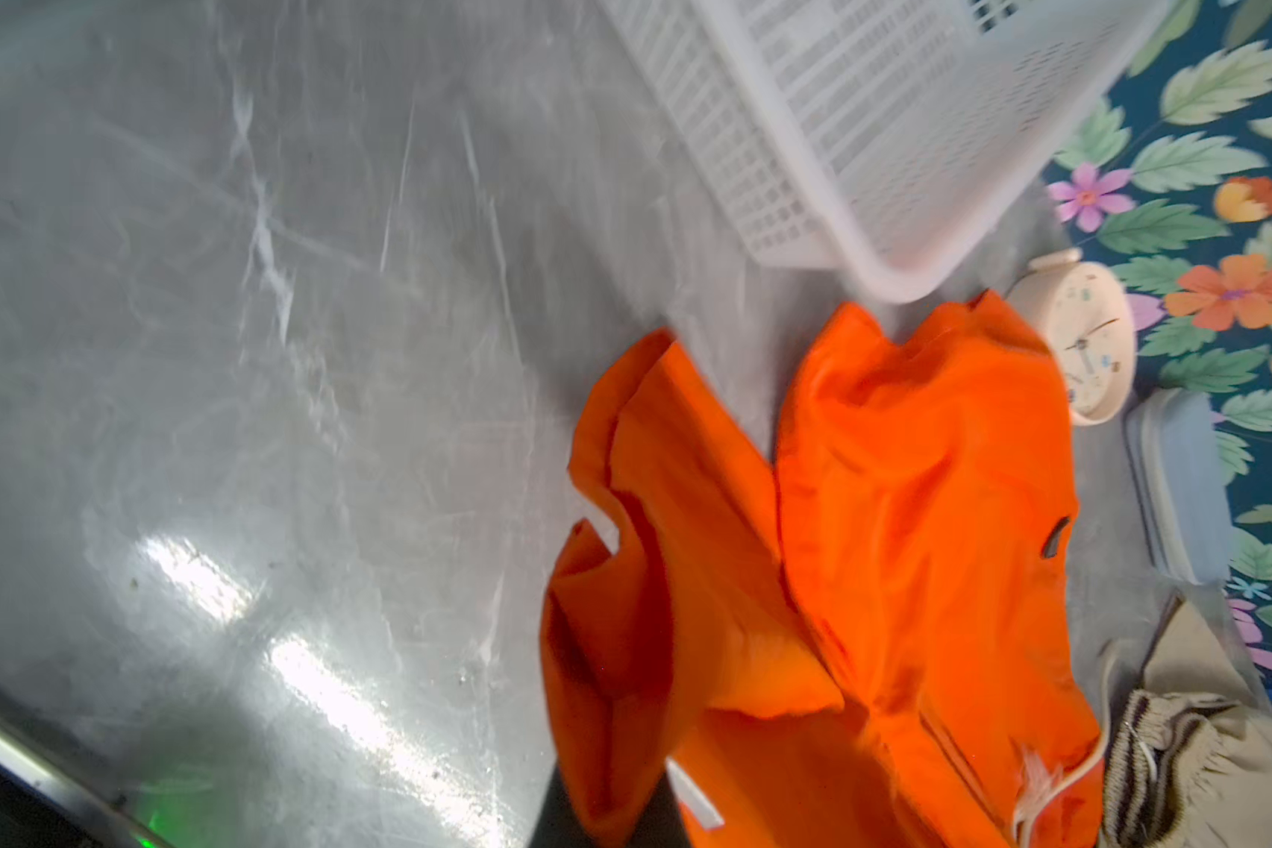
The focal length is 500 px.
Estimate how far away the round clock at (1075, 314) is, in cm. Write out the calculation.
Actual size ~ 13.5 cm
Edge pixels: (1043, 255), (1124, 403)
Size in the image = sqrt((1124 - 1043)**2 + (403 - 255)**2) = 169 px
Depth = focal length * actual size / size in the image = 500 * 13.5 / 169 = 39.9 cm
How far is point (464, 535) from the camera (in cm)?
25.1
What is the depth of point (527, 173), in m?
0.267
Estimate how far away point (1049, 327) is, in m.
0.388
